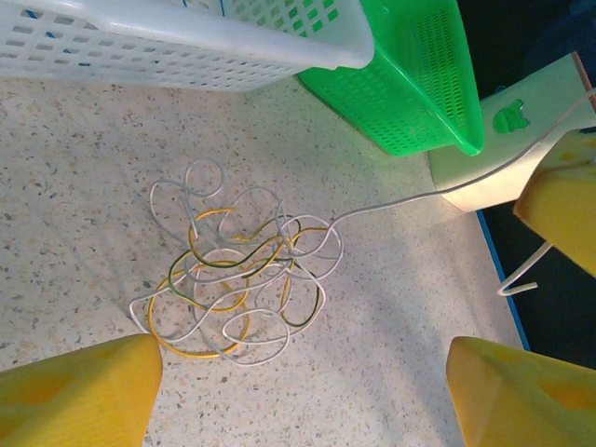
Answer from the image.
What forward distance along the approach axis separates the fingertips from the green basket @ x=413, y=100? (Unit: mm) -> 286 millimeters
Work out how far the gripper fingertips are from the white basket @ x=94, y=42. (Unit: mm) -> 160 millimeters
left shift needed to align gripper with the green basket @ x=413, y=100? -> no
